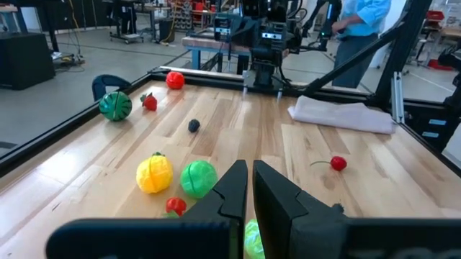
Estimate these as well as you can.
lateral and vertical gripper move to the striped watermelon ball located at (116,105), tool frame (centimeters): 24 left and 5 down
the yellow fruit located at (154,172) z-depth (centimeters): 31
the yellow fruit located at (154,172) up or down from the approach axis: down
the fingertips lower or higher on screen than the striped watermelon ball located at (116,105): lower
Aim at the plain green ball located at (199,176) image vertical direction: down
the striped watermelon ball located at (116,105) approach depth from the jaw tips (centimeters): 35
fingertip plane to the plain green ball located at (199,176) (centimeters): 17
